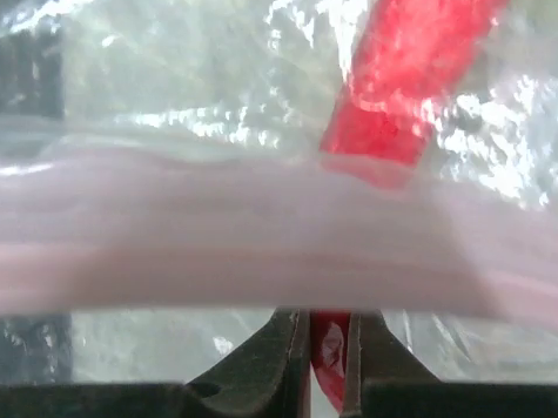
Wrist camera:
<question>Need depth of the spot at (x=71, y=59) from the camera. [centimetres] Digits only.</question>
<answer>22.7</answer>
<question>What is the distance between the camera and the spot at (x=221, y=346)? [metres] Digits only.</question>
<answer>0.253</answer>
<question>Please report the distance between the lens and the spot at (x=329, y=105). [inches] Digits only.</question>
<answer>8.6</answer>
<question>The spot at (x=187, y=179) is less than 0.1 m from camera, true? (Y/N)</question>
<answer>N.</answer>
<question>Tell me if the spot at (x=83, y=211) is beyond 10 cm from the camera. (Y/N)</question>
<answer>Y.</answer>
